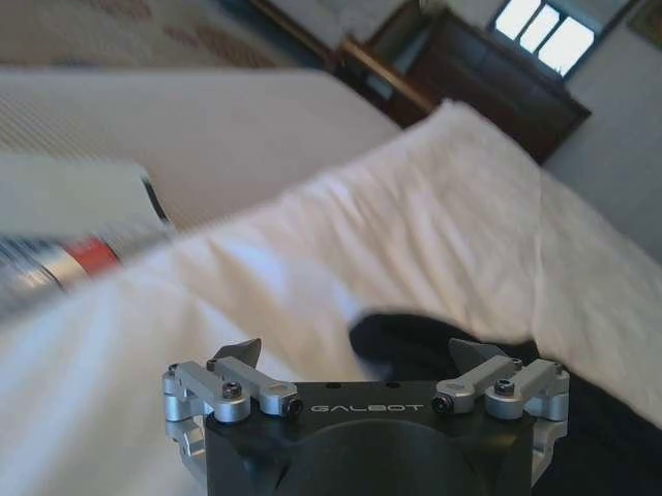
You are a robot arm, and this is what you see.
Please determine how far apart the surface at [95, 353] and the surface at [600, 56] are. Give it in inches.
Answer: 139.6
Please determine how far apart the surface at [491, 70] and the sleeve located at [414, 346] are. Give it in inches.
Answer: 113.4
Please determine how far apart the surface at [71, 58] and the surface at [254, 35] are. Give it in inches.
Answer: 69.9
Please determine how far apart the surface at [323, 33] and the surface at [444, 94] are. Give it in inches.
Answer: 36.7
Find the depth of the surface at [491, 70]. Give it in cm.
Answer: 267.6
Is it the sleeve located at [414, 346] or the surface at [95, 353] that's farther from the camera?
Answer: sleeve located at [414, 346]
